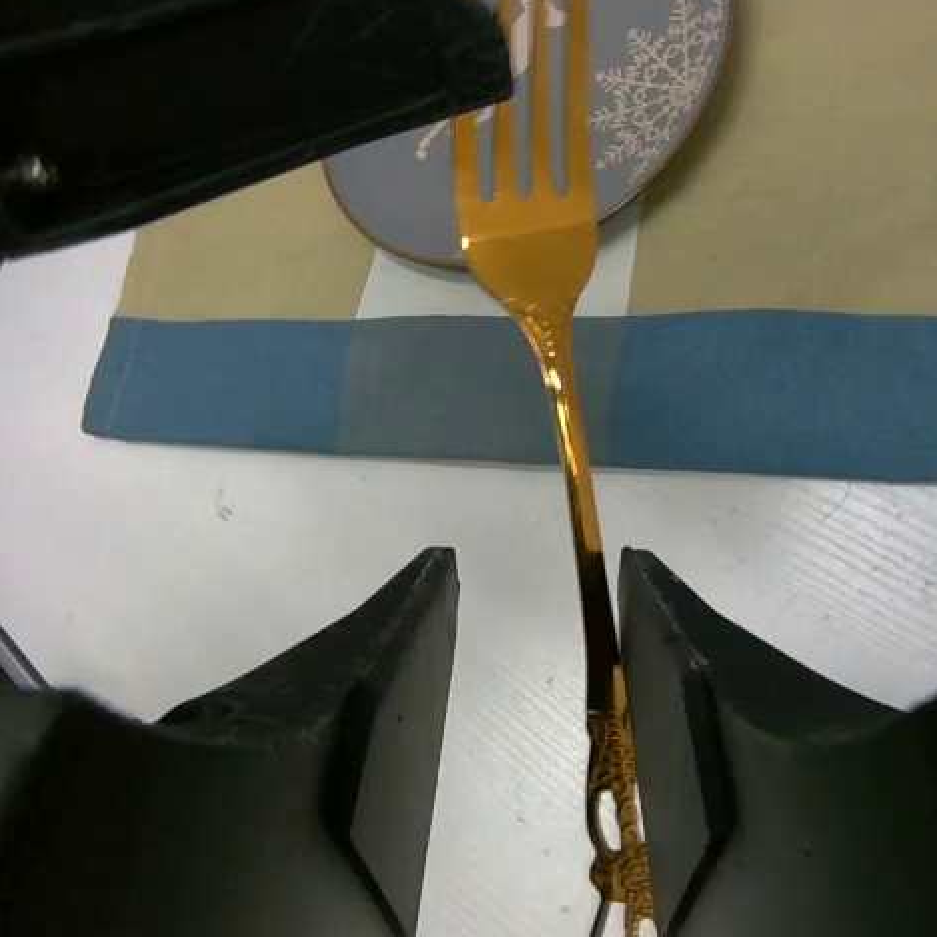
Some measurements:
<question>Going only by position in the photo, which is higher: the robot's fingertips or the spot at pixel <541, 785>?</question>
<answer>the robot's fingertips</answer>
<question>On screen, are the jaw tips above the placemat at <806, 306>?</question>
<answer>no</answer>
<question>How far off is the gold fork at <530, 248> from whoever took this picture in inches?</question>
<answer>5.5 inches</answer>
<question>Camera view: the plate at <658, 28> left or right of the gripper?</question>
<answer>right</answer>
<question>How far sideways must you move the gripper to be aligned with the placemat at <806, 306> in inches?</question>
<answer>right 4.0 inches</answer>
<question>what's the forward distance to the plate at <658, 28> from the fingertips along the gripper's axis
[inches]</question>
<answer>11.5 inches</answer>
